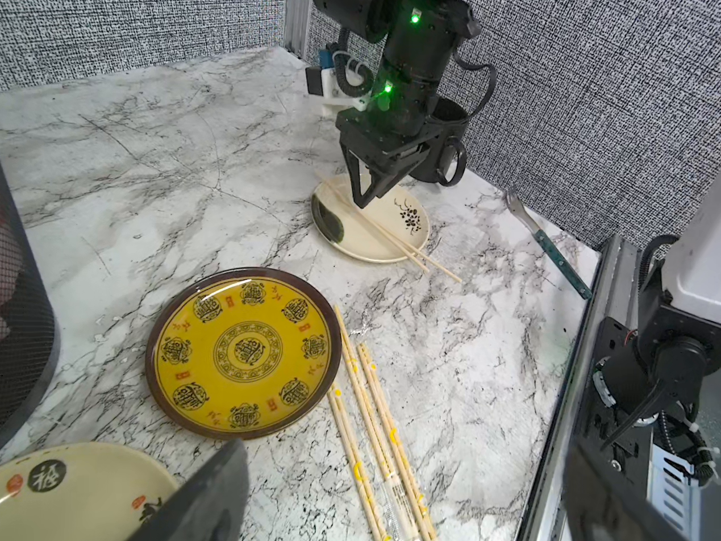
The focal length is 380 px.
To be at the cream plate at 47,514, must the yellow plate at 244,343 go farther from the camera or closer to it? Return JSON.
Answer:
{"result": "closer"}
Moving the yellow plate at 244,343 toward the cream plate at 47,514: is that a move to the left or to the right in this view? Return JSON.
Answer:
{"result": "left"}
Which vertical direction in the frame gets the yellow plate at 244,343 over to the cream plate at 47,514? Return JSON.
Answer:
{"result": "down"}
